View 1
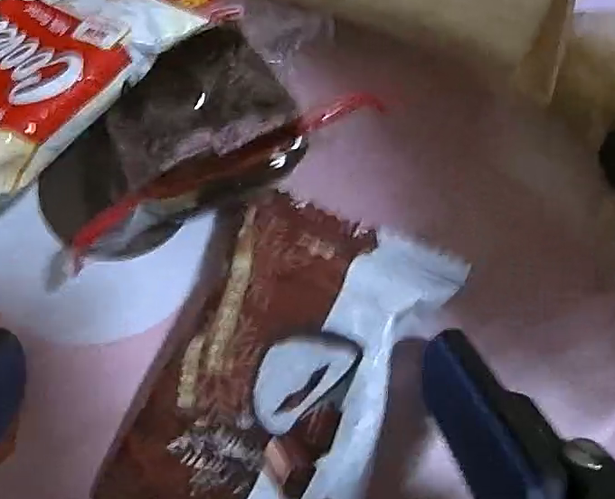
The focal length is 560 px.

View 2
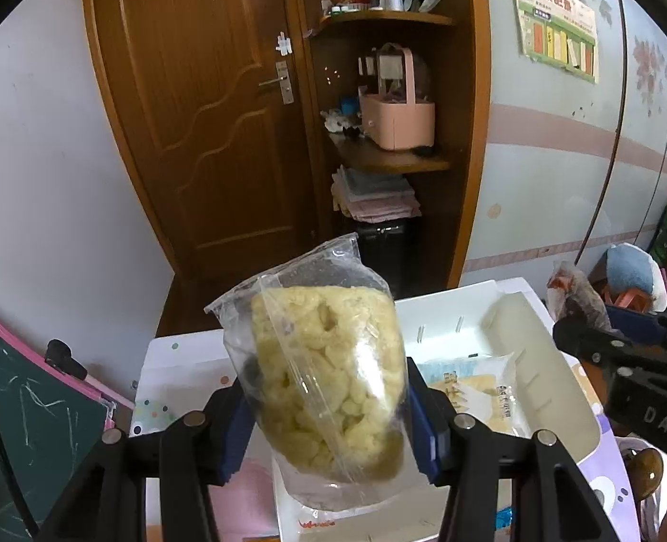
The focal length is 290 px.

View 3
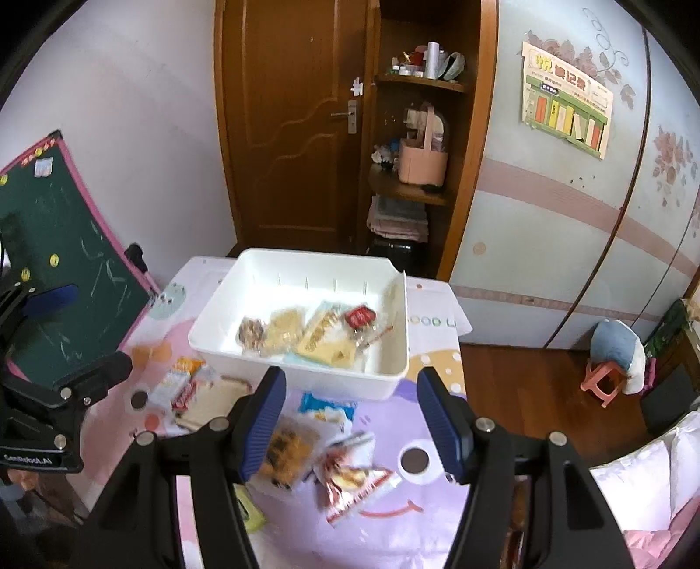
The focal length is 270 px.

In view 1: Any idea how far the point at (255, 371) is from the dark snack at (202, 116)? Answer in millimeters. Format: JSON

{"estimate_mm": 53}

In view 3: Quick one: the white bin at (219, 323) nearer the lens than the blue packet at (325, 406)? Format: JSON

{"estimate": false}

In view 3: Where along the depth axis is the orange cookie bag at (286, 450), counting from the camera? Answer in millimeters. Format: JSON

{"estimate_mm": 278}

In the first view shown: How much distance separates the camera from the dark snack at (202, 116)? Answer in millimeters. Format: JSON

{"estimate_mm": 112}

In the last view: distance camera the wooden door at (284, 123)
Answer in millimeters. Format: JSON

{"estimate_mm": 1211}

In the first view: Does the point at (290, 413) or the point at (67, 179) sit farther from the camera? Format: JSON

{"estimate": "point at (67, 179)"}

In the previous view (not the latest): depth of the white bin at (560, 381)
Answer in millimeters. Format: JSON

{"estimate_mm": 235}

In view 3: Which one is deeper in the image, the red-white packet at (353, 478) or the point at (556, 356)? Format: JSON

{"estimate": "point at (556, 356)"}

